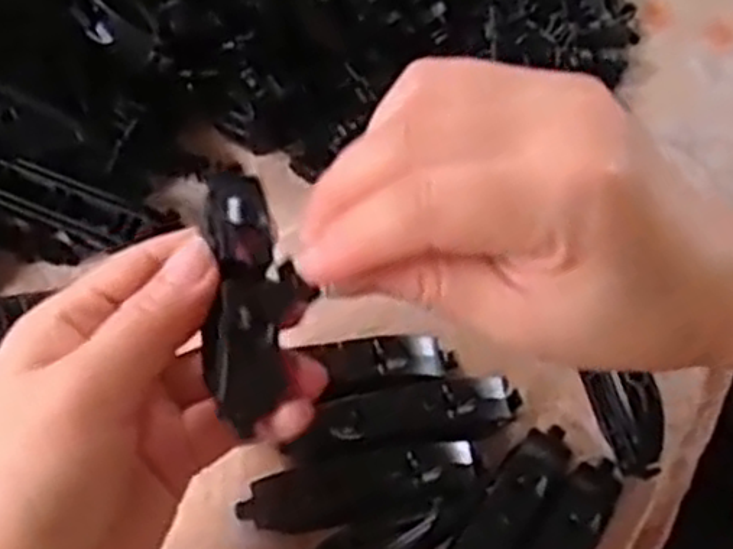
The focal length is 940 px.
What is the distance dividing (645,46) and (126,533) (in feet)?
0.93

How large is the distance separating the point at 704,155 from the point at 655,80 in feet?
0.13

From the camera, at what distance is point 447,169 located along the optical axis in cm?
22.3

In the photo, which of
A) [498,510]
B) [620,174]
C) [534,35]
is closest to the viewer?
[620,174]

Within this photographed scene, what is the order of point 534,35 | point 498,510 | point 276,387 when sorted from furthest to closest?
point 534,35, point 498,510, point 276,387

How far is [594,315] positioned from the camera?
0.24 m

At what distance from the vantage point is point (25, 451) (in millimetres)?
230

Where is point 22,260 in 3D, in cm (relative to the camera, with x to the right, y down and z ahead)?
(-13.0, -0.5, 35.7)

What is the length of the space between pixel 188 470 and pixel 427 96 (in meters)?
0.13

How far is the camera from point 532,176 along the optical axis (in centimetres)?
21.8

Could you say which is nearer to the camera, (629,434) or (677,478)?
(629,434)

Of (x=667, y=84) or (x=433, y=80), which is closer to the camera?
(x=433, y=80)

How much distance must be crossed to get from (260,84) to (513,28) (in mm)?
105

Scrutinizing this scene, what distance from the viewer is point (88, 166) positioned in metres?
0.36

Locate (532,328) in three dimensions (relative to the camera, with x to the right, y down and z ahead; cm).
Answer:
(4.3, 1.4, 24.2)

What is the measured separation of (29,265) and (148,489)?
0.13 m

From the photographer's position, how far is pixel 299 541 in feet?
1.02

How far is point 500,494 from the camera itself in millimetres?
301

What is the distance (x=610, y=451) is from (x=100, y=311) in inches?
6.96

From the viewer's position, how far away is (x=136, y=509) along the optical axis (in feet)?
0.85

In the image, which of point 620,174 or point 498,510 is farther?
point 498,510

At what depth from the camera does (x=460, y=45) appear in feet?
1.22

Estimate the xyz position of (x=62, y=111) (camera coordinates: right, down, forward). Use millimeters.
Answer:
(-111, -59, 346)
